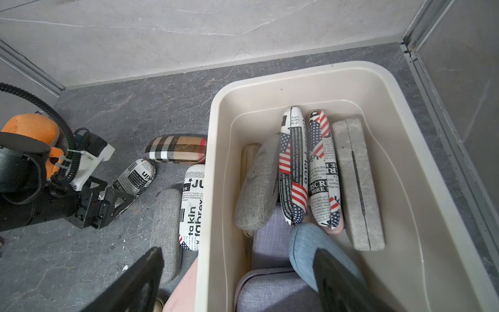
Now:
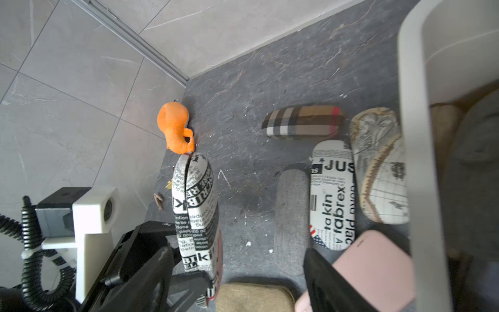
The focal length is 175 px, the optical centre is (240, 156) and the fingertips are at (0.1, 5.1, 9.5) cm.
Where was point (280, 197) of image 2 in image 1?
[156, 215]
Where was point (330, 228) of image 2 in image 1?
[192, 233]
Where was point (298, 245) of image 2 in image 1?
[168, 254]
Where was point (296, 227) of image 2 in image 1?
[168, 239]
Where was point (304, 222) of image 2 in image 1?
[175, 233]
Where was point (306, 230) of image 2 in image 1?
[175, 239]
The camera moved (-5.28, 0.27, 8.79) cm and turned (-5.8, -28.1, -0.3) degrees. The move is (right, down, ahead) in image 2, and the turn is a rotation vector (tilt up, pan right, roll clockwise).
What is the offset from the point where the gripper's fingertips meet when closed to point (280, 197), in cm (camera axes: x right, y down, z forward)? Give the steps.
Same point in image 1: (156, 215)
Lens distortion: small
With the camera's turn undone = (156, 215) rotated by (5.8, 28.1, 0.3) degrees = (248, 191)
Parallax in x = 248 - 280 = -32 px
Pixels from centre = 248 - 240 = 8 px
Depth = (focal length * move right - pixels from centre * move ahead) / parallax = (175 * (-5.28) - 8 * 8.79) / (-32) = (-924 - 70.32) / (-32) = -994.32 / (-32) = 31.1 cm
Right of the camera: about 7.2 cm
Down from the camera: about 6.9 cm
From the fingertips = (right, down, depth) - fingertips = (7.2, 6.9, 31.1) - (0.1, 5.1, 9.5) = (7.1, 1.8, 21.6) cm
Is that point where the fingertips would close? no
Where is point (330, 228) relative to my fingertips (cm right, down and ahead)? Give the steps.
Same point in image 1: (192, 233)
Lens distortion: small
With the camera's turn undone = (192, 233) rotated by (5.8, 28.1, 0.3) degrees = (280, 212)
Parallax in x = 280 - 330 = -50 px
Pixels from centre = 280 - 240 = 40 px
Depth = (focal length * move right - pixels from centre * move ahead) / parallax = (175 * (-5.28) - 40 * 8.79) / (-50) = (-924 - 351.6) / (-50) = -1275.6 / (-50) = 25.5 cm
Right of the camera: about 13.1 cm
Down from the camera: about 9.9 cm
From the fingertips = (right, down, depth) - fingertips = (13.1, 9.9, 25.5) - (0.1, 5.1, 9.5) = (13.0, 4.8, 16.0) cm
Is that point where the fingertips would close? no
